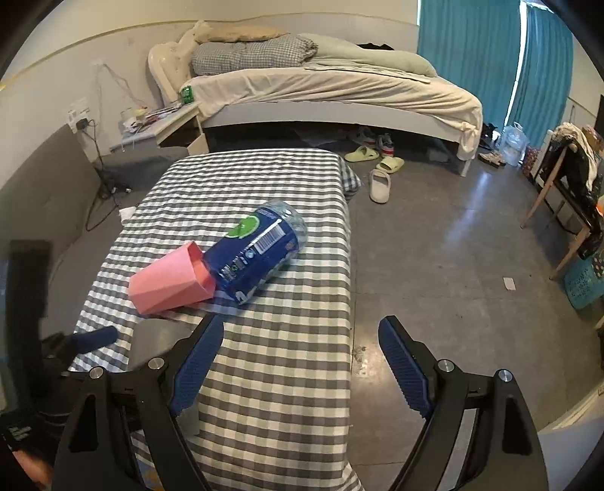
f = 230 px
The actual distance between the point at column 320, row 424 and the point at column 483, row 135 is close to 132.6 inches.
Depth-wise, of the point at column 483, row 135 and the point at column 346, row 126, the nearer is the point at column 346, row 126.
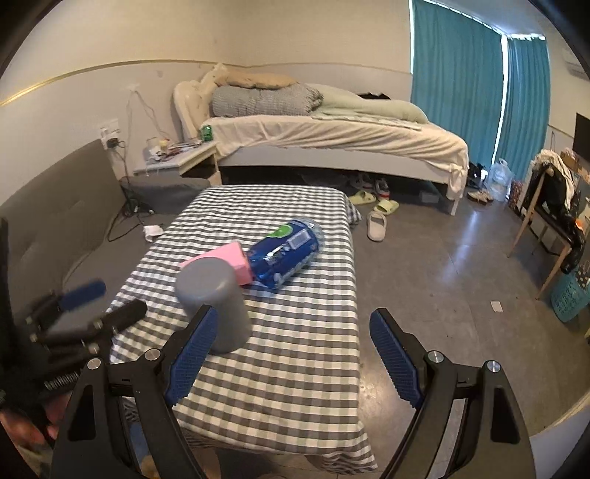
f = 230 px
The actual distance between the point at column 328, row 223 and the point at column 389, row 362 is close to 15.6 inches.
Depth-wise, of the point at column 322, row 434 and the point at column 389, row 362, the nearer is the point at column 389, row 362.
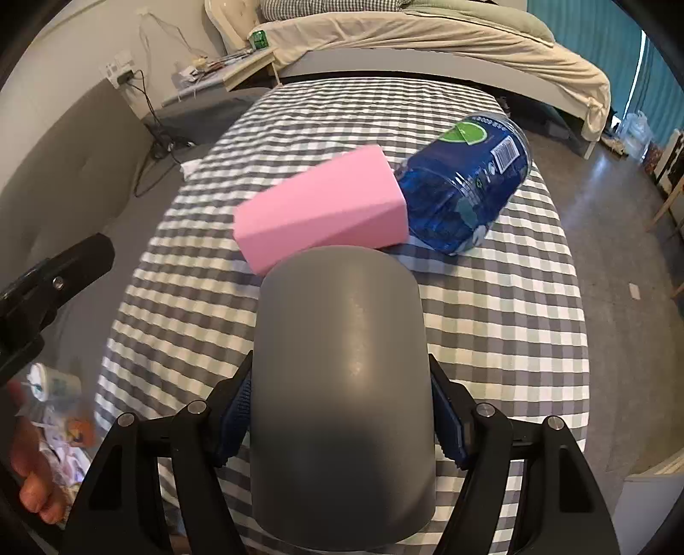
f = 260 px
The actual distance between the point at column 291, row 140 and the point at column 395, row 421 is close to 11.5 inches.
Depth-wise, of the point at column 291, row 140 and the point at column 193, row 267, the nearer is the point at column 193, row 267.
